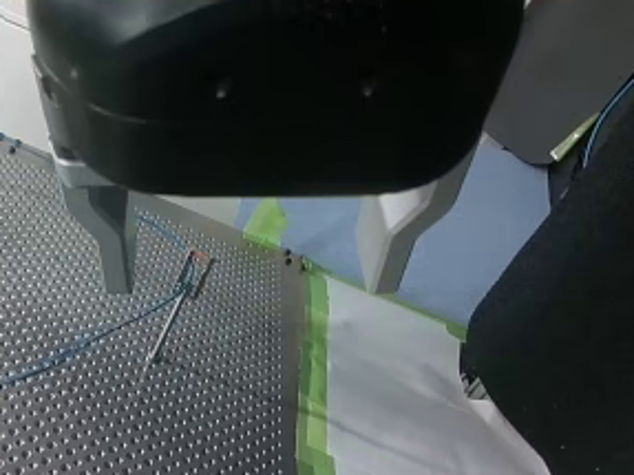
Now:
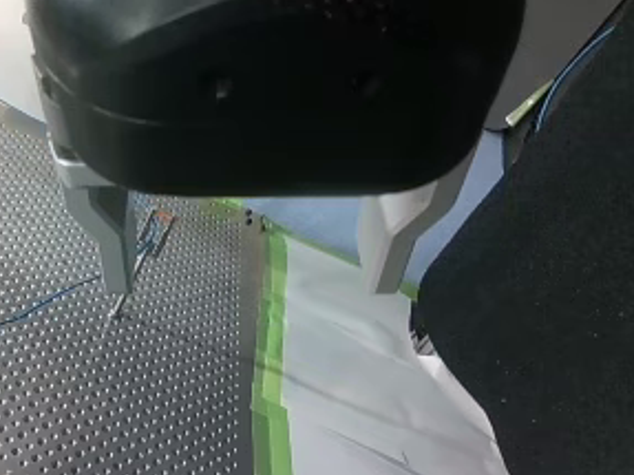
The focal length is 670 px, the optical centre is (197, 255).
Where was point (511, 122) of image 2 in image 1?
[556, 157]
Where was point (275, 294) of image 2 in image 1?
[317, 336]
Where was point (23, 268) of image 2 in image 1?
[61, 312]
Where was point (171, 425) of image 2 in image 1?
[212, 474]
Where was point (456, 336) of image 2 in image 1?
[509, 380]
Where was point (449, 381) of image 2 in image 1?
[504, 426]
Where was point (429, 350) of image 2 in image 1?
[481, 393]
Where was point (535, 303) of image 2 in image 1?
[594, 344]
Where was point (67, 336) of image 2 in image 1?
[105, 381]
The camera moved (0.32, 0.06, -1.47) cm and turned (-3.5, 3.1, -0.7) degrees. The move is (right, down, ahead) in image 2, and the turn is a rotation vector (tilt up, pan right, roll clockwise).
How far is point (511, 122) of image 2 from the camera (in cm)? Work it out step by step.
Same point in image 1: (556, 157)
Lens distortion: small
Without the rotation = (556, 157) rotated by (3.5, -3.1, 0.7) degrees = (515, 122)
Disparity in x = 515 - 511 = 4 px, too small to triangulate
Depth ≈ 150.7 cm
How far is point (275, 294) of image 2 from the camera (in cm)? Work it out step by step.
Same point in image 1: (317, 336)
Lens distortion: small
Without the rotation = (317, 336) rotated by (3.5, -3.1, 0.7) degrees = (279, 295)
Disparity in x = 279 - 275 = 4 px, too small to triangulate
Depth ≈ 103.6 cm
